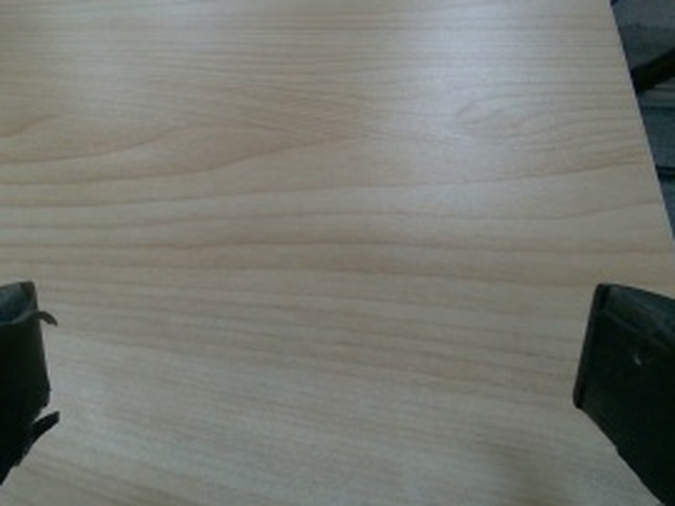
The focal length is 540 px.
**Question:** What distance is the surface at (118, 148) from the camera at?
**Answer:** 17.3 cm

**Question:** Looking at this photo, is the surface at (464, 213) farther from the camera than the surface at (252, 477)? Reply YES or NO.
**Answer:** YES

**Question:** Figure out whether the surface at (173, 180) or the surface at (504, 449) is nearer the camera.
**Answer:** the surface at (504, 449)

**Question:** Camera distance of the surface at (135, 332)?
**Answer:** 12.8 cm

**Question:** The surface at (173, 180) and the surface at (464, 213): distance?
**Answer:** 8.6 cm

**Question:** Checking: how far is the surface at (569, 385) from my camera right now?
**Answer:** 12.1 cm

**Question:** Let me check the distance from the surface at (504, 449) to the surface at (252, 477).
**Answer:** 5.0 cm

